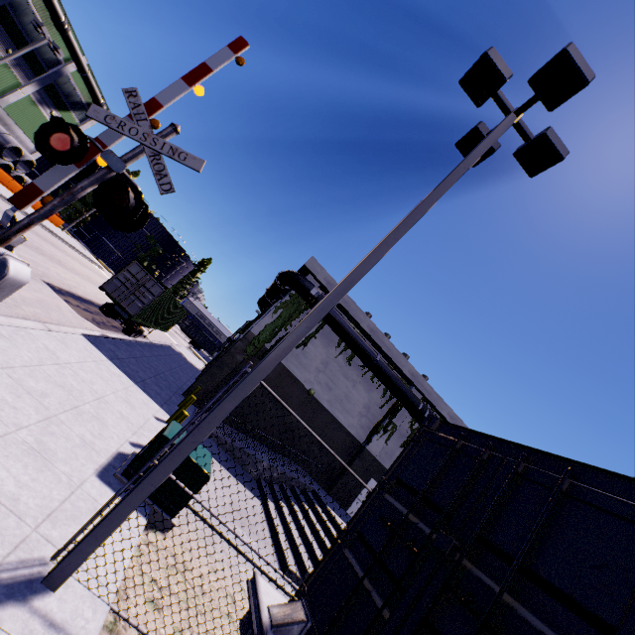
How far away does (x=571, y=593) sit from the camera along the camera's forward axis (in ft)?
6.23

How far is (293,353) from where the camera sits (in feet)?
63.2

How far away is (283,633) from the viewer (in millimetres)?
2861

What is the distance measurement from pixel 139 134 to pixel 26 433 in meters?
5.21

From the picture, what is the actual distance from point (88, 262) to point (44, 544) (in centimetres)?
4241

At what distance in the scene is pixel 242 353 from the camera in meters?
17.9

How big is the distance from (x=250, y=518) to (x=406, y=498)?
27.6 ft

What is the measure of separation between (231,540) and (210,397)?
10661 mm

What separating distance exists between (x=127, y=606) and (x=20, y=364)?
5.05m

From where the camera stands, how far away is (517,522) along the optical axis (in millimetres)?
2420

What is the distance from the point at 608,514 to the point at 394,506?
189 cm

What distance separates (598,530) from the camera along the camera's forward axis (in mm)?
2035

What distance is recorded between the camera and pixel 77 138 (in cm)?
516

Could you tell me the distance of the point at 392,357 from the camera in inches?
791

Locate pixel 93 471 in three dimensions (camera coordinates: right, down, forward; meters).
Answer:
(-3.85, 2.66, 5.47)

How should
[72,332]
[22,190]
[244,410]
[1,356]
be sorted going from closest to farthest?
[22,190], [1,356], [72,332], [244,410]

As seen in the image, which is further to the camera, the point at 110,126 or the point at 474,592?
the point at 110,126

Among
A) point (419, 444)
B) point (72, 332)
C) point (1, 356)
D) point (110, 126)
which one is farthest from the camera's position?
point (72, 332)

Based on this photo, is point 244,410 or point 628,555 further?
point 244,410

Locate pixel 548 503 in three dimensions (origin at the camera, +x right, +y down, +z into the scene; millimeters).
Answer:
(1673, 1349, 2303)

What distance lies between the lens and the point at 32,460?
4539 millimetres

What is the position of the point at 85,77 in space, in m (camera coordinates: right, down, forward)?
(-25.24, -26.11, 34.59)

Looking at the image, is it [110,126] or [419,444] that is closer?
[419,444]
